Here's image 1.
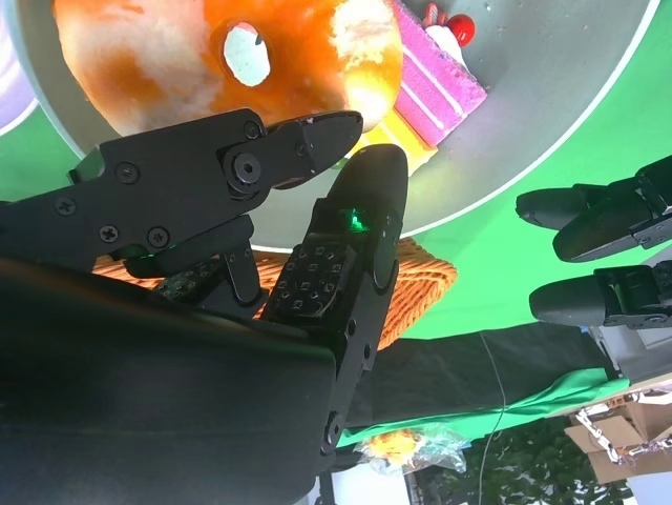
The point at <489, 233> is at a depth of 17.0 inches.
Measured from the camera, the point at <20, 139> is 9.2 inches away.
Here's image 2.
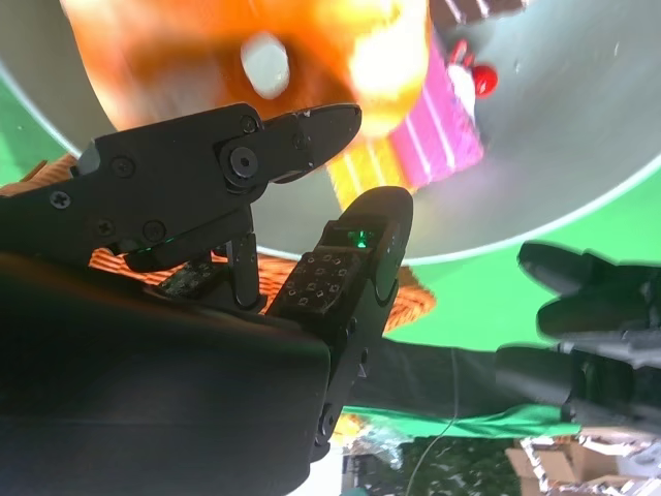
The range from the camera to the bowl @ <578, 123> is 6.4 inches.
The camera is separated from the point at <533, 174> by 7.2 inches.
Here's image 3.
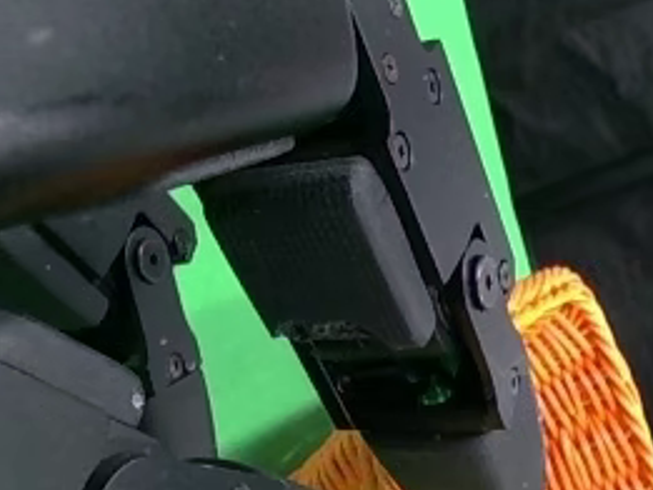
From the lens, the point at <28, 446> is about 4.1 inches away.
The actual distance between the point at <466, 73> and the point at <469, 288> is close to 17.7 inches.
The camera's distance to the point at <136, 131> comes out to 3.2 inches.
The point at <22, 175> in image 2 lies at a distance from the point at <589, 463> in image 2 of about 81.8 inches.
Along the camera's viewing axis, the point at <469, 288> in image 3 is 5.3 inches out.
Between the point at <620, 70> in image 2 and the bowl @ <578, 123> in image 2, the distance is 1.0 inches.
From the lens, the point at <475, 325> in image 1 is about 26.6 inches away.
